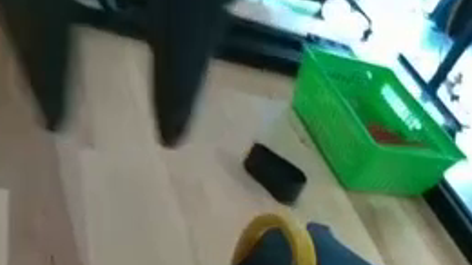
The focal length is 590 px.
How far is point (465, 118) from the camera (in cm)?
322.4
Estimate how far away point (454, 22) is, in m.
3.698
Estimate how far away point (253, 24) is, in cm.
65.2
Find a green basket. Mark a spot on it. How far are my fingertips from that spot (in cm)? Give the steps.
Where the fingertips would meet: at (303, 251), depth ≈ 10.9 cm
Green basket: at (376, 98), depth ≈ 60.9 cm
Forward = object depth - fingertip depth = 60.9 - 10.9 = 50.0 cm
Right of the fingertips ≈ 12.4 cm
Down from the fingertips ≈ -7.2 cm
Straight-line distance = sqrt(forward^2 + right^2 + down^2) = sqrt(50.0^2 + 12.4^2 + (-7.2)^2) = 52.0 cm
